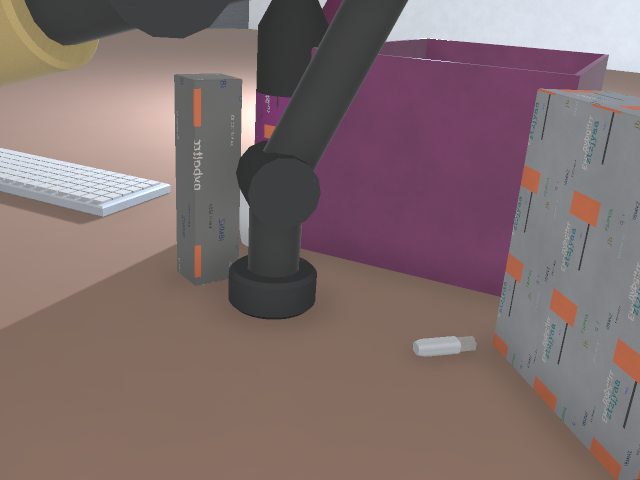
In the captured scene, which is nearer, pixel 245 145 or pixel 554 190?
pixel 554 190

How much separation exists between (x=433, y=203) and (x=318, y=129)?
0.17 metres

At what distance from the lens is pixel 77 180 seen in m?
0.88

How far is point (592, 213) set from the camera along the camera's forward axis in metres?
0.42

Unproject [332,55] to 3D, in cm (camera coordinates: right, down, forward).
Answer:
(1.0, -14.9, 52.5)

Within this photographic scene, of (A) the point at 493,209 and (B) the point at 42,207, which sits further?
(B) the point at 42,207

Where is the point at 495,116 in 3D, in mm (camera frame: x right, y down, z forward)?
(162, -114, 602)

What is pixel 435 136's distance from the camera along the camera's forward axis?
633mm

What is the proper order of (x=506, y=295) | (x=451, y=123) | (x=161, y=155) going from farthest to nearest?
(x=161, y=155) > (x=451, y=123) > (x=506, y=295)

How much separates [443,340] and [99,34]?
0.35m

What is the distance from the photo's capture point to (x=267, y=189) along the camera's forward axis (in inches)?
21.01

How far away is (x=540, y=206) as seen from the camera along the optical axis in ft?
1.58

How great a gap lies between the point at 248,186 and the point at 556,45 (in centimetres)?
347.8

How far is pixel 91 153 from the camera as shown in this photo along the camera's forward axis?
1.09 m

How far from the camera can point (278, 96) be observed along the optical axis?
2.535 ft

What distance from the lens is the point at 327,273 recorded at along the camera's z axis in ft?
2.23

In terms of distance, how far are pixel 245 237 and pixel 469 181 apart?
25.7 centimetres
